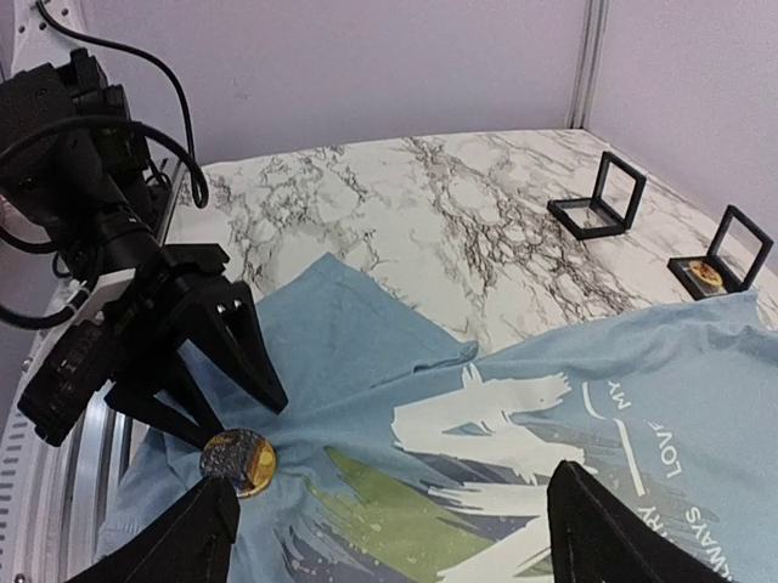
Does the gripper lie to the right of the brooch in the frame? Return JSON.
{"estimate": true}
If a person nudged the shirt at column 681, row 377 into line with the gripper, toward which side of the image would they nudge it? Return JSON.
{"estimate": "left"}
